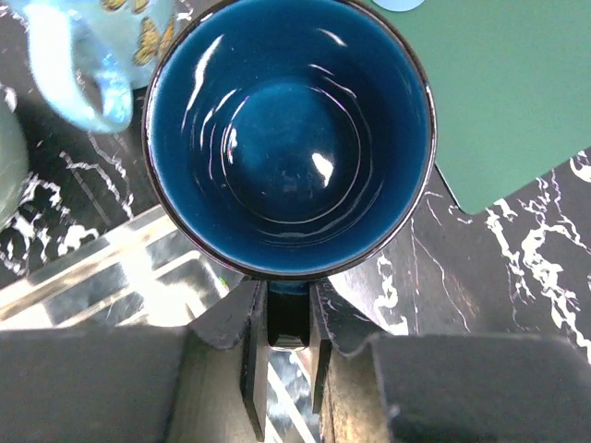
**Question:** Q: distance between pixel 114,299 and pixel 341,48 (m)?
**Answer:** Around 0.238m.

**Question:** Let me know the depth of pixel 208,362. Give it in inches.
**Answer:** Looks like 1.7in.

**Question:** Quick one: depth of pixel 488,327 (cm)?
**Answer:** Pixel 488,327 sits about 29.6cm away.

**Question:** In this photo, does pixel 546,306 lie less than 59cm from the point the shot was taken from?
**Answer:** yes

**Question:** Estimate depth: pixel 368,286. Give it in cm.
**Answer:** About 28.6cm from the camera.

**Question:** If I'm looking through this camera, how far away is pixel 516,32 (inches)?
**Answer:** About 11.8in from the camera.

